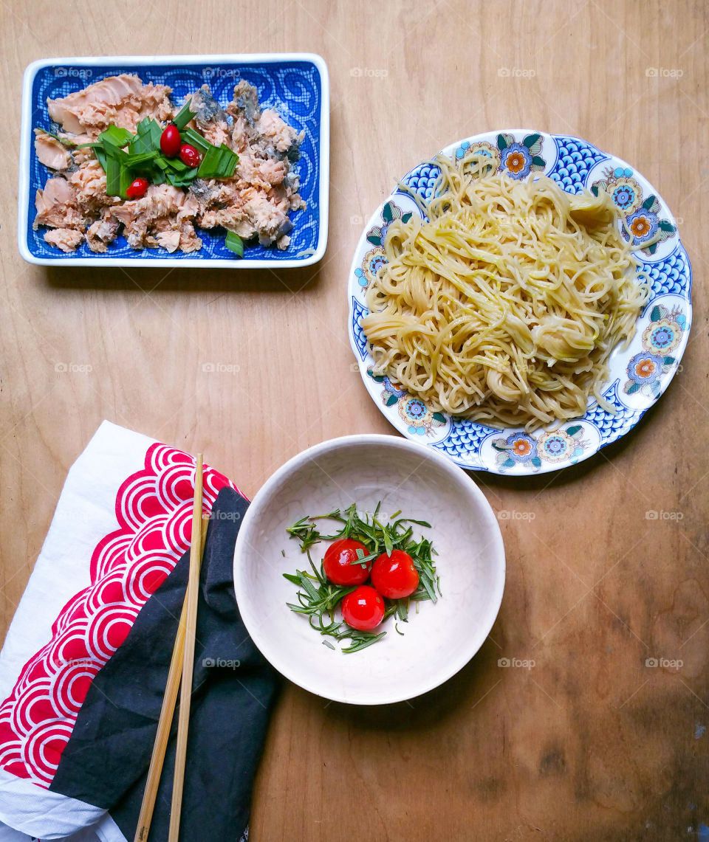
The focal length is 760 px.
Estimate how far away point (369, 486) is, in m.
0.439
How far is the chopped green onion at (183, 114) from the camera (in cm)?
48.1
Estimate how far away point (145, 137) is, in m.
0.483
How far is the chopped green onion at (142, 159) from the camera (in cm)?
48.0
